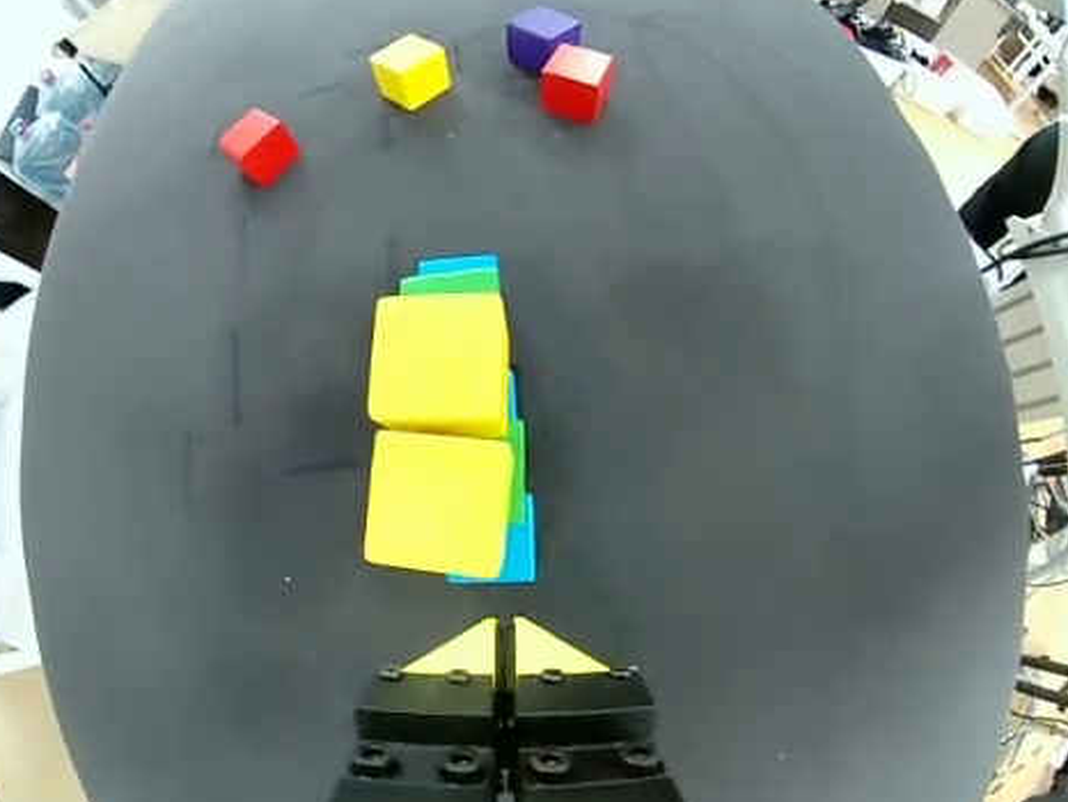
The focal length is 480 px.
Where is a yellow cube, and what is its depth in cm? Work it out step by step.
Pixel: (438, 489)
Endpoints: (370, 497), (507, 510)
Span in the image = sqrt((507 - 370)^2 + (510 - 497)^2) = 138 px
True span: about 3.1 cm
Distance = focal length * true span / span in the image = 480 * 3.1 / 138 = 10.8 cm
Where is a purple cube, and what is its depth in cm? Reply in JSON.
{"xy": [539, 28], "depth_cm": 19.0}
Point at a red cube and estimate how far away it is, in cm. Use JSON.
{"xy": [576, 74], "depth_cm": 18.5}
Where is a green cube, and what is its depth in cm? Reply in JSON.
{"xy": [459, 280], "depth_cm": 14.2}
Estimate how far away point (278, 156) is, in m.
0.209
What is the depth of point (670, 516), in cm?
18.7
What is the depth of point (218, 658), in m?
0.189
